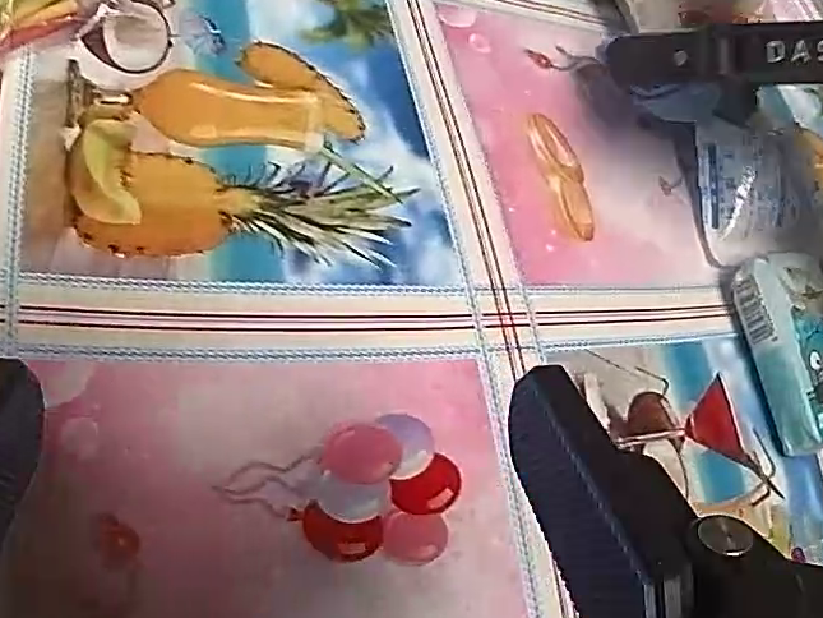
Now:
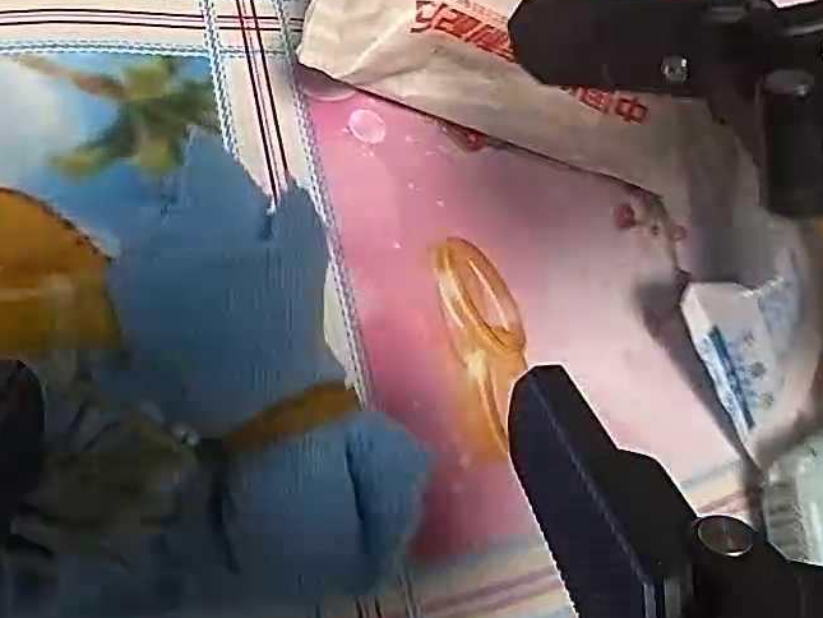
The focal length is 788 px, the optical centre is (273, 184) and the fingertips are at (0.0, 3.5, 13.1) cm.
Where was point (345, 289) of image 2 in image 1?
[475, 129]
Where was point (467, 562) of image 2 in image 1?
[561, 291]
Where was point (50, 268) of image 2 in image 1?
[303, 89]
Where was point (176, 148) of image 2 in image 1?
[370, 38]
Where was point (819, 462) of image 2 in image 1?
[772, 267]
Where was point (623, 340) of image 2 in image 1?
[646, 192]
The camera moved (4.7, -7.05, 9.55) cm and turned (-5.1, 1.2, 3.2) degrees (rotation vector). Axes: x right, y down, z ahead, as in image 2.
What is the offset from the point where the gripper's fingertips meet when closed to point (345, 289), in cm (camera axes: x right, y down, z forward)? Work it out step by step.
In image 1: (475, 129)
Lens distortion: small
Without the rotation = (475, 129) rotated by (5.1, -1.2, -3.2) degrees = (454, 48)
Shift in y = 48 - 289 = -241 px
Pixels from centre = 48 - 184 = -136 px
Depth = (focal length × move down - pixels from centre × move ahead) / shift = (788 × (-7.05) - (-136) × 9.55) / (-241) = (-5555.4 - (-1298.8)) / (-241) = -4256.6 / (-241) = 17.7 cm
Right of the camera = (x - centre x) × depth / focal length = (345 - 273) × 17.7 / 788 = 1.6 cm
Down from the camera = (y - centre y) × depth / focal length = (289 - 184) × 17.7 / 788 = 2.4 cm
From the fingertips = (right, down, depth) - fingertips = (1.6, 2.4, 17.7) - (0.0, 3.5, 13.1) = (1.6, -1.1, 4.6) cm
Between the fingers? no
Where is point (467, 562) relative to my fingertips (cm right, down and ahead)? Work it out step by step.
In image 1: (561, 291)
Lens distortion: too large to triangulate
Depth by eye ≈ 14.7 cm
Right of the camera ≈ 4.0 cm
Down from the camera ≈ 7.9 cm
From the fingertips = (right, down, depth) - fingertips = (4.0, 7.9, 14.7) - (0.0, 3.5, 13.1) = (4.0, 4.4, 1.6) cm
Between the fingers? no
